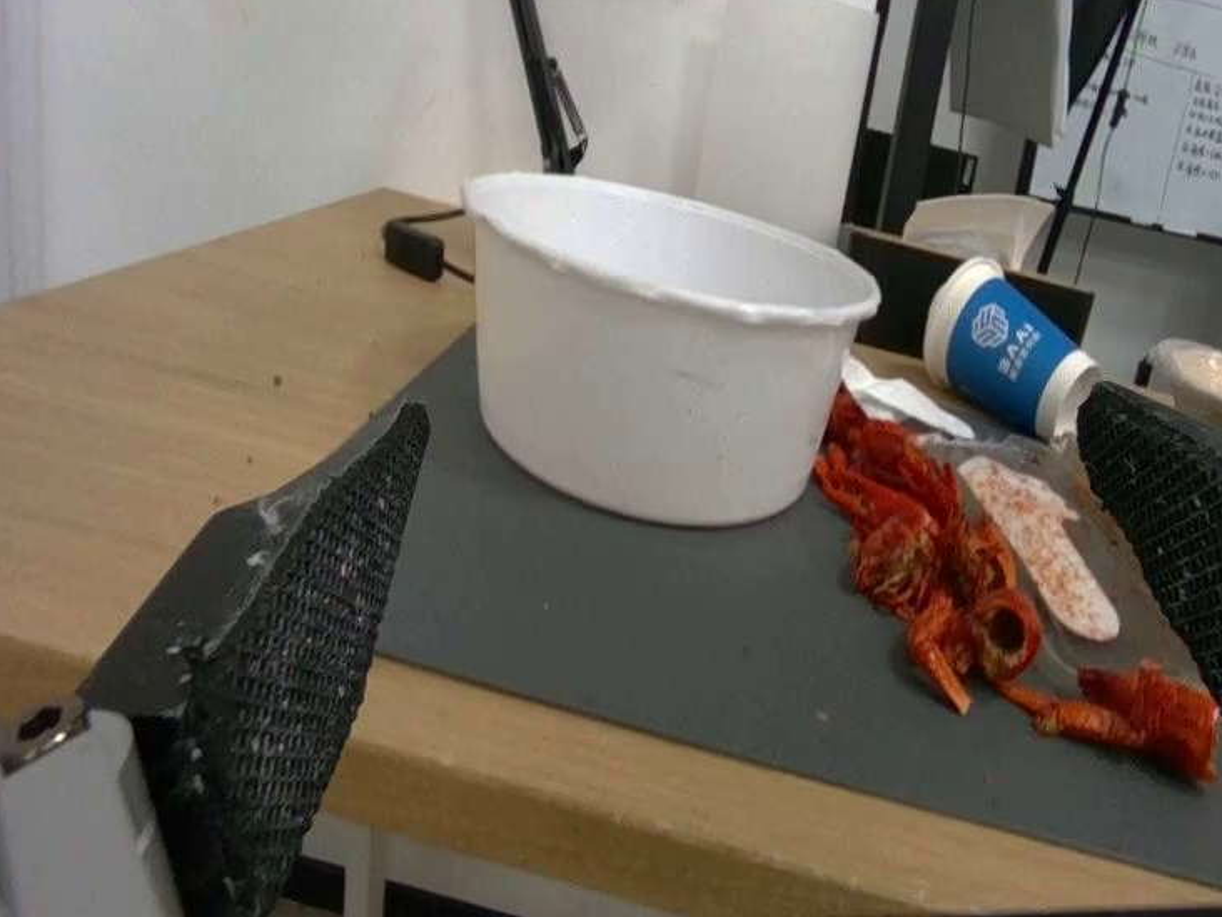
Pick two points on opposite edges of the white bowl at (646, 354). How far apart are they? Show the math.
True size ≈ 16.8 cm
Edge pixels: (477, 312), (828, 400)
Size in the image = √((828 - 477)² + (400 - 312)²) = 362 px
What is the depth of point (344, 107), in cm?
85.4
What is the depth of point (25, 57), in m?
0.77
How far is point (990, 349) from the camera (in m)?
0.61
